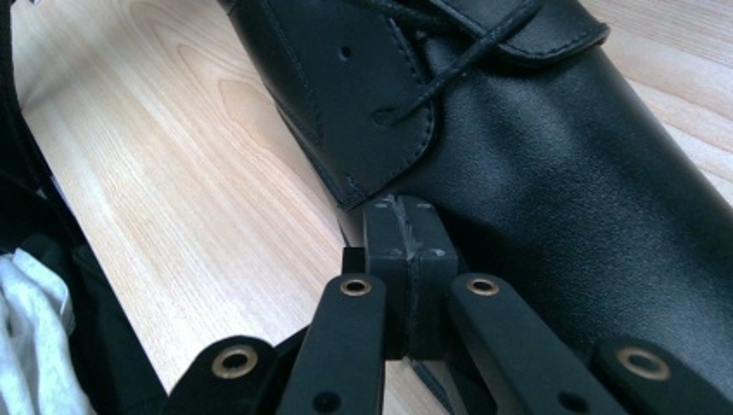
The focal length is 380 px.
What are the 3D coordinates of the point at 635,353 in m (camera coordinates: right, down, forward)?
(0.041, 0.022, 0.057)

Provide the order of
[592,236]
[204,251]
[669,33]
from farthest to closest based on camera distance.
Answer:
[204,251], [669,33], [592,236]

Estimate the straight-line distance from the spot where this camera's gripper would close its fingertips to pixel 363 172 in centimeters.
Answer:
2.0

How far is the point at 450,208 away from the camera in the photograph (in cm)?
9.7

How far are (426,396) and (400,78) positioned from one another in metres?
0.11

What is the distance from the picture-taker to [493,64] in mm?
87

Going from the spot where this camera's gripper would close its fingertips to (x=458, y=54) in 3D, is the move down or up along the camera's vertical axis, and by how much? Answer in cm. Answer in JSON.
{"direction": "up", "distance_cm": 4.2}

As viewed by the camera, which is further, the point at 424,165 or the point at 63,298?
the point at 63,298

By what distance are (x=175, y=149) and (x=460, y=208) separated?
0.648 feet

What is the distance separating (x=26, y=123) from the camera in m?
0.30

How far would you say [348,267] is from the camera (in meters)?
0.10

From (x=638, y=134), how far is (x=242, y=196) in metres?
0.17

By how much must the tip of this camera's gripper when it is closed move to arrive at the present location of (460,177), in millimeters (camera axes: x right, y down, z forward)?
(15, -14, -18)

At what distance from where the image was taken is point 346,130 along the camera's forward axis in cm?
12.6

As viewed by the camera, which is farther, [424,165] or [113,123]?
[113,123]

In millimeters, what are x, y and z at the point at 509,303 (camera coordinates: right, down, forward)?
(26, 17, 67)

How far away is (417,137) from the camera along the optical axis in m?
0.10

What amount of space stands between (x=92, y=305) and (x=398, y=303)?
23.4 cm

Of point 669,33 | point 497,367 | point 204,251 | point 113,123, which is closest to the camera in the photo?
point 497,367

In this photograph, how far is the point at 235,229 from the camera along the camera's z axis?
0.637ft

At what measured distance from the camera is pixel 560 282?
86 mm

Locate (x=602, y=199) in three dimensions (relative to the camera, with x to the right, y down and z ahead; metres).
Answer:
(0.052, -0.002, 0.082)

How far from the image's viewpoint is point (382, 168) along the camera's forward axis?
10.8 cm

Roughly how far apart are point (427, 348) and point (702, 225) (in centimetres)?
6.4

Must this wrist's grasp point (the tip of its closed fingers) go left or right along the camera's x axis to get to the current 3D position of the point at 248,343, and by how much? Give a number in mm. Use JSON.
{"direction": "left", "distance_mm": 28}

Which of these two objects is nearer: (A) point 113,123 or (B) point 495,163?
(B) point 495,163

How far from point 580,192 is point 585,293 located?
0.02 meters
